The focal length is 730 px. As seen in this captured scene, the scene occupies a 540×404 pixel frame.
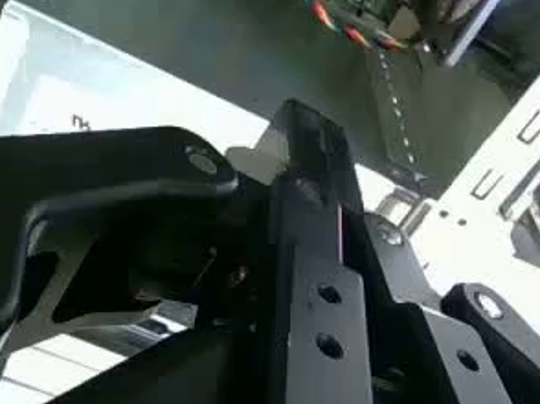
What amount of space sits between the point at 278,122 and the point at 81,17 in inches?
3.65

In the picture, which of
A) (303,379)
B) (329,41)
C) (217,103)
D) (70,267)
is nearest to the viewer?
(303,379)

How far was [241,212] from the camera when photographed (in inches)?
4.60

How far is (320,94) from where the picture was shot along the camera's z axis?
25.9 cm

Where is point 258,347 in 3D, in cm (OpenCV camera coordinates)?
(-0.1, 1.7, 8.6)

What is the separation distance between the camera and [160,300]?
10.9 cm

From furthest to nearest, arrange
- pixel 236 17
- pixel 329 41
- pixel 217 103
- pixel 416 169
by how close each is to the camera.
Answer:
1. pixel 329 41
2. pixel 236 17
3. pixel 416 169
4. pixel 217 103

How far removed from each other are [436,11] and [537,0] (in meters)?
0.041

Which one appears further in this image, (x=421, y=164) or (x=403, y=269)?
(x=421, y=164)

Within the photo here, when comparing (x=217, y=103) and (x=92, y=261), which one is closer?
(x=92, y=261)

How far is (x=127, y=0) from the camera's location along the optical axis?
24.1 cm

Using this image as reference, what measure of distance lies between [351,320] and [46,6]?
0.159 m

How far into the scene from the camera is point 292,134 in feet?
0.475

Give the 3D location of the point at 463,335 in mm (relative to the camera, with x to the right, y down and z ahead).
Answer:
(26, 18, 99)

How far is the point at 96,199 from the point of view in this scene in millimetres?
93

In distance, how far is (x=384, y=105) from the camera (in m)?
0.280

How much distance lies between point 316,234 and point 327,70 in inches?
7.15

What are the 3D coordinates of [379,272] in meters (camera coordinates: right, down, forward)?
(0.017, 0.011, 0.112)

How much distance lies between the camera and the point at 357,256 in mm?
119

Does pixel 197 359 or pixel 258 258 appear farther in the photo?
pixel 258 258

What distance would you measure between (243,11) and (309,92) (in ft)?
0.174

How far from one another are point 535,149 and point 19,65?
0.499ft

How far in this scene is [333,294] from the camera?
0.094m
